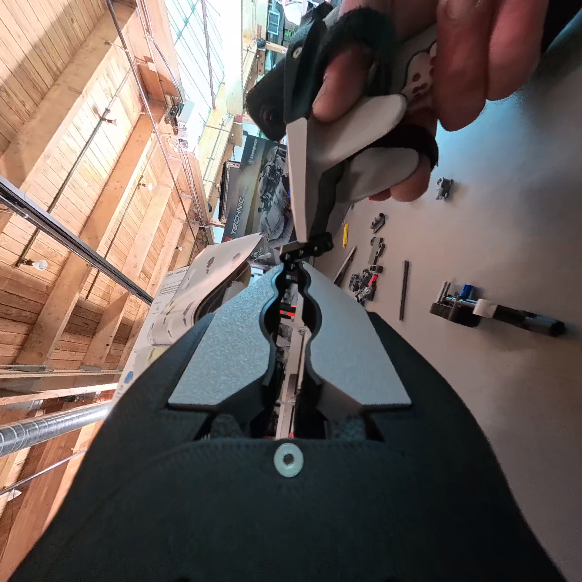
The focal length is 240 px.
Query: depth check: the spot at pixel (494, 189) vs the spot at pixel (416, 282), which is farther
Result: The spot at pixel (416, 282).
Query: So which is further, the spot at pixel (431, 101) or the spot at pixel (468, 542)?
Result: The spot at pixel (431, 101).
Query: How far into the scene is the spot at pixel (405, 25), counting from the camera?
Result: About 4.8 inches.
